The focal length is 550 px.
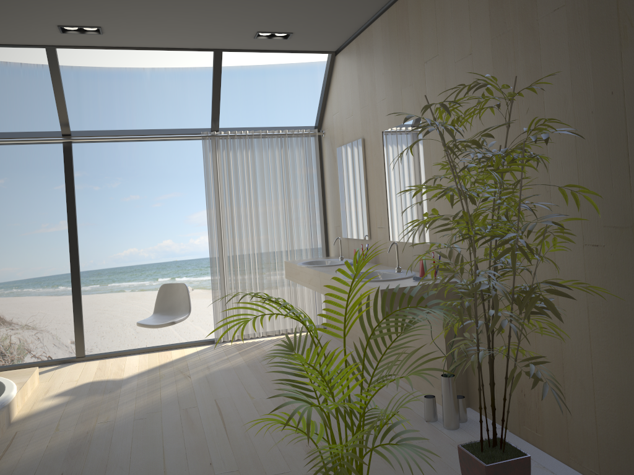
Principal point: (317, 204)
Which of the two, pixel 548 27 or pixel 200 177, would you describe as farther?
pixel 200 177

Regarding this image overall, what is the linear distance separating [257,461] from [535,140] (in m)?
2.07

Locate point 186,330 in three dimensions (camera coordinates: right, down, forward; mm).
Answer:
(-3657, 3520, 15305)

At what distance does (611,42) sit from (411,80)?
1.72 meters

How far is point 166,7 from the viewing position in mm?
3847

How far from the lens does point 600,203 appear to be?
7.43ft

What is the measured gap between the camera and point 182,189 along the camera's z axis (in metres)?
15.4

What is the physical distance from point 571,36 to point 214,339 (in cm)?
432

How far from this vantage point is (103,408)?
3.76 meters

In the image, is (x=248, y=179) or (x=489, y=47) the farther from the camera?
(x=248, y=179)

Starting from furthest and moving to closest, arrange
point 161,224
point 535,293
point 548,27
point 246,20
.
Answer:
point 161,224, point 246,20, point 548,27, point 535,293

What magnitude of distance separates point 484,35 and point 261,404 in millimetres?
2658

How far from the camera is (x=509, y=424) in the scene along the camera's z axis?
2959mm

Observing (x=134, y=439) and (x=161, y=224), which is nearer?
(x=134, y=439)

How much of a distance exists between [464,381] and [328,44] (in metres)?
3.12

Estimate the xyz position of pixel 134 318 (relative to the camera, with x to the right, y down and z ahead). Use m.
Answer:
(-4.99, 3.12, 14.95)

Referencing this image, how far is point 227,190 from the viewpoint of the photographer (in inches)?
215

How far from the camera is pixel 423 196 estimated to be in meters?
3.74

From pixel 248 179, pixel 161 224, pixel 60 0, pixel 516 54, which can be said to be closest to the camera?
pixel 516 54

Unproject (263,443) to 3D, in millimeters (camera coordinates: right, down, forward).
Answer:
(-294, 1314, 3008)

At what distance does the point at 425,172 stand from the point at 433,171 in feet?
0.34

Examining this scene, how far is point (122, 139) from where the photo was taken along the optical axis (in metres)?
5.14

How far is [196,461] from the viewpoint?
2847 mm
